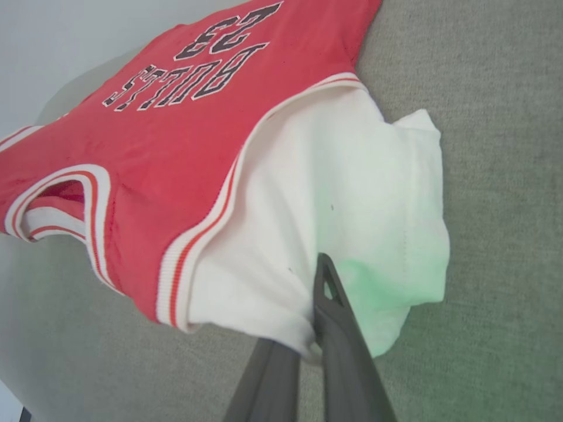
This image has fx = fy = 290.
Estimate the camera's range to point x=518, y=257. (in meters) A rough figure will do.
It's 0.12 m away.
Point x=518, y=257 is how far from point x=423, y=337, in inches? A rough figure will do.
Roughly 2 in.
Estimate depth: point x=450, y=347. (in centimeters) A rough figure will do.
I'd estimate 12 cm.
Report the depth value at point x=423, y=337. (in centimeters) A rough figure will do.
It's about 13 cm away.
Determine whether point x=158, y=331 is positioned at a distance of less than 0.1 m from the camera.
No.
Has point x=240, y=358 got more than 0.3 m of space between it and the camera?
No.
